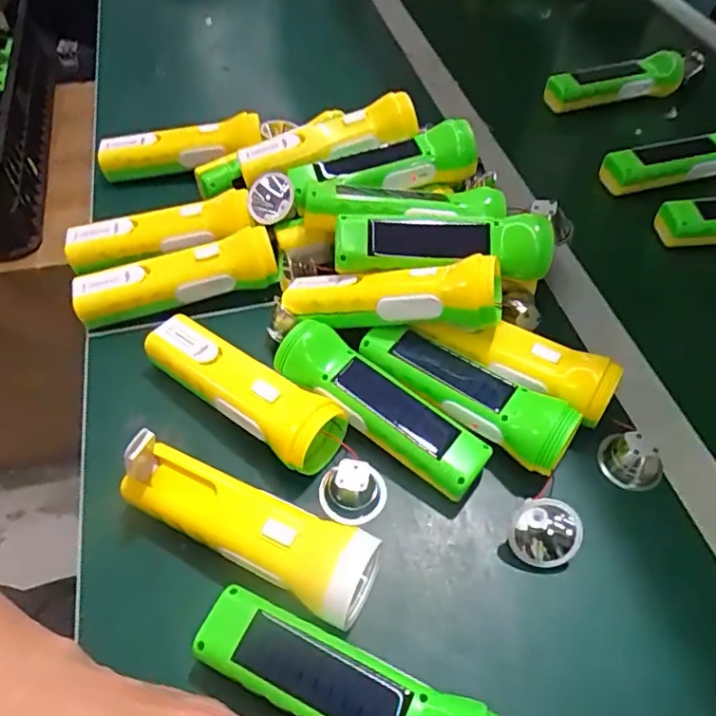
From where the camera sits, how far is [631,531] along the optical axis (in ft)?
1.257

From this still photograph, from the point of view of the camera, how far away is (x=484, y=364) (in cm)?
41.1

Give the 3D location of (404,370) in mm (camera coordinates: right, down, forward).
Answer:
(34, 9, 410)

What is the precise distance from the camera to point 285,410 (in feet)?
1.239

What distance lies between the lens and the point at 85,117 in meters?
1.040

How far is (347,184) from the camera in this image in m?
0.484

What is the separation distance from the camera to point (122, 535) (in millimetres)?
367

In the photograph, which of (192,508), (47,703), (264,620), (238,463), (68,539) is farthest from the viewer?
(68,539)

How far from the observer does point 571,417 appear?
37.0 centimetres

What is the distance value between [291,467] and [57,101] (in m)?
1.021

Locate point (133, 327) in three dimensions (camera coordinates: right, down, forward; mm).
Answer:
(-185, -25, 464)

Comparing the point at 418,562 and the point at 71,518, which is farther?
the point at 71,518

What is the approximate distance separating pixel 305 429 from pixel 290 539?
7.4 centimetres

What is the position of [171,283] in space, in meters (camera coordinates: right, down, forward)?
(-0.154, -0.061, 0.464)

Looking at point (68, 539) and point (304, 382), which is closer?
point (304, 382)

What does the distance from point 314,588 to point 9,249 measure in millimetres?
733

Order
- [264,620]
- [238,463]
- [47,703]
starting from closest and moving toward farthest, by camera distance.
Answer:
[47,703]
[264,620]
[238,463]

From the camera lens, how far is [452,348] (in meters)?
0.422

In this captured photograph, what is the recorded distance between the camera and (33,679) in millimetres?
272

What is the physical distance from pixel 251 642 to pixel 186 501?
92mm

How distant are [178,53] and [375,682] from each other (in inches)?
50.91

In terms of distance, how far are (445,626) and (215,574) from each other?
0.481 feet
